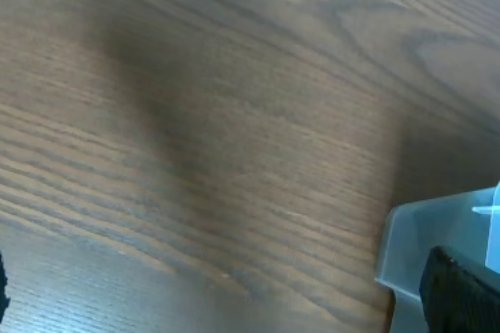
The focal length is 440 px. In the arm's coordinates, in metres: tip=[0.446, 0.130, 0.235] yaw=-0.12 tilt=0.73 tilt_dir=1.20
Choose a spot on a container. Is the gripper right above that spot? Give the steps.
Container: at (466, 222)
Going straight down, the gripper lands at: (133, 238)
Gap right in the picture ~ 0.193 m
Gap up in the picture ~ 0.012 m
Picture right, in the arm's axes = (cos(yaw), sin(yaw)) = (cos(-0.12), sin(-0.12)) = (0.993, -0.120)
Picture up, in the arm's axes = (-sin(yaw), cos(yaw)) = (0.120, 0.993)
Move = gap right * picture right + gap up * picture up = 0.193 * (0.993, -0.120) + 0.012 * (0.120, 0.993) = (0.193, -0.011) m
Target = tip + move = (0.446, 0.130) + (0.193, -0.011) = (0.639, 0.119) m
Length of the move = sqrt(0.193**2 + (-0.011)**2) = 0.193 m
Lined up (within 0.02 m)? 0.193 >= 0.02, so no
